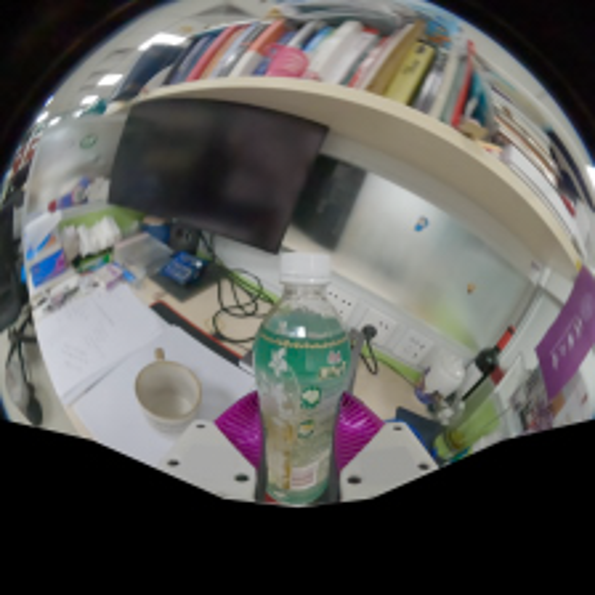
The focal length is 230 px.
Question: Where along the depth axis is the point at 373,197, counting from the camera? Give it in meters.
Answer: 0.475 meters

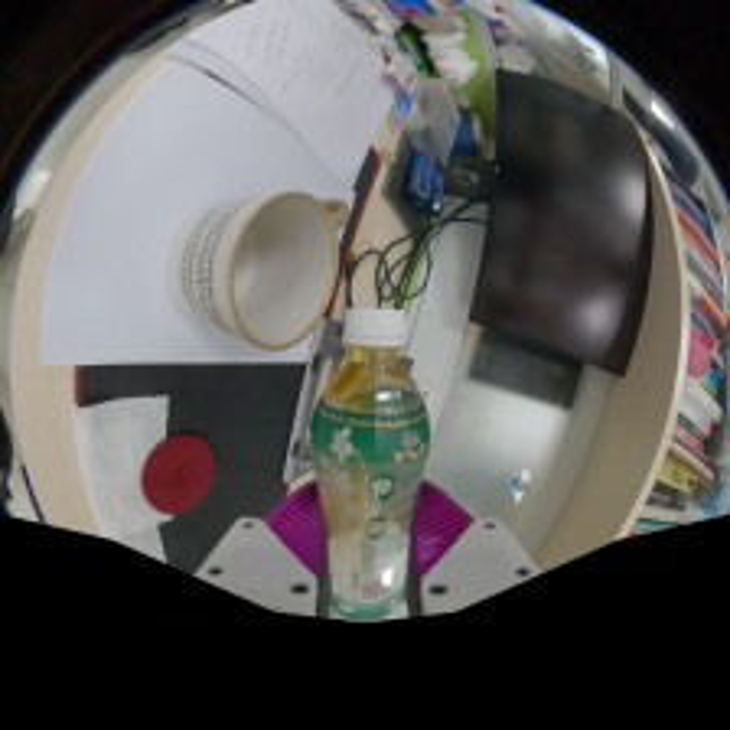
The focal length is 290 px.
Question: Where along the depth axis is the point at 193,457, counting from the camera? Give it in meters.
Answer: 0.207 meters

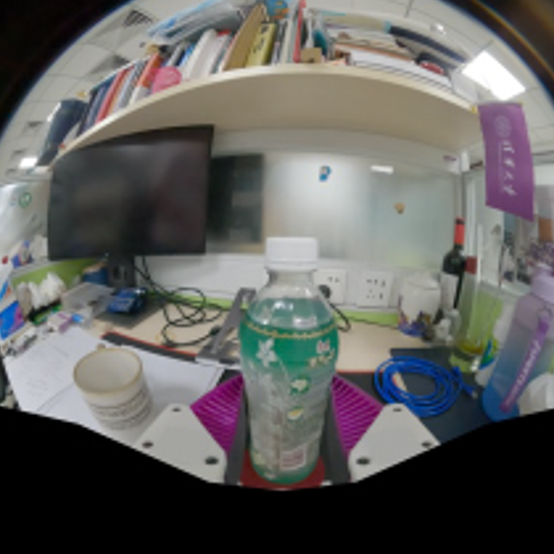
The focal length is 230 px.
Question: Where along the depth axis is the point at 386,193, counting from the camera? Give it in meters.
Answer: 0.490 meters

